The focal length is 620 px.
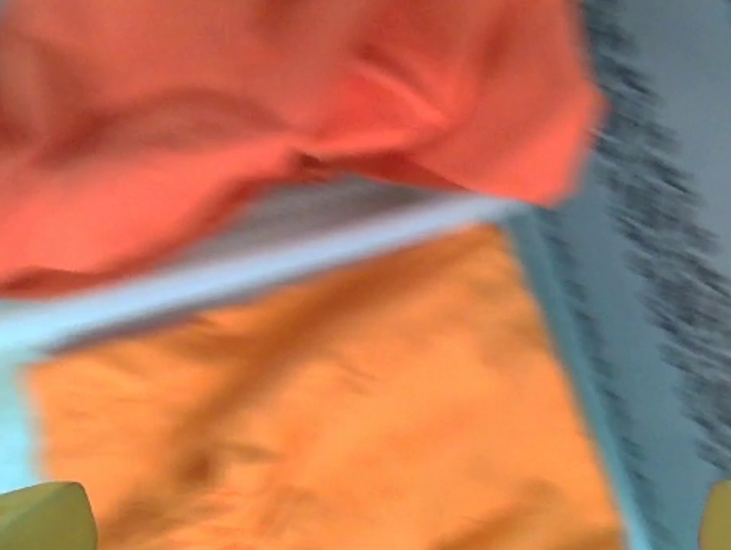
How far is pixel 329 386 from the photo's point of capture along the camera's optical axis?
0.886ft

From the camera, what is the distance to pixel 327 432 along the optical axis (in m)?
0.269

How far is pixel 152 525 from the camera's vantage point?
0.887 ft

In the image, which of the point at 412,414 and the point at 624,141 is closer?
the point at 412,414

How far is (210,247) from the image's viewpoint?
293mm

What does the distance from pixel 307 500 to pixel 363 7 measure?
0.220 m

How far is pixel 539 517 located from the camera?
1.052 ft

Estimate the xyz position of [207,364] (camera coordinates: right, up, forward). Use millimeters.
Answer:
(-77, -44, 308)

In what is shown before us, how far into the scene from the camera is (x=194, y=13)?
31.3 cm

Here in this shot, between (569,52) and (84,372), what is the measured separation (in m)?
0.264

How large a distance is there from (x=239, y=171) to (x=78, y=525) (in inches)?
8.30

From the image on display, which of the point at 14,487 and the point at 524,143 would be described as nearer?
the point at 524,143

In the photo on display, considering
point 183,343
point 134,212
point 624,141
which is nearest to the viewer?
point 134,212

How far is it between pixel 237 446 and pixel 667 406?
0.268m

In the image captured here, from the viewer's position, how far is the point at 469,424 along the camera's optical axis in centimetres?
30.2

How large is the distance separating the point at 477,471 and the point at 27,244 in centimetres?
22.9

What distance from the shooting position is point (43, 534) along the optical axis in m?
0.083

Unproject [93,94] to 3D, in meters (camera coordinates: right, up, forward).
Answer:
(-0.130, 0.086, 0.302)

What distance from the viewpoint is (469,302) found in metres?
0.308

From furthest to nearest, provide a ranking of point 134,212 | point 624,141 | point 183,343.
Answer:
point 624,141, point 183,343, point 134,212

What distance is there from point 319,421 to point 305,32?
0.181 metres

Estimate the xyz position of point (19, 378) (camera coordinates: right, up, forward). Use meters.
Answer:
(-0.187, -0.056, 0.342)

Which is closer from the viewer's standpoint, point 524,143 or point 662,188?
point 524,143
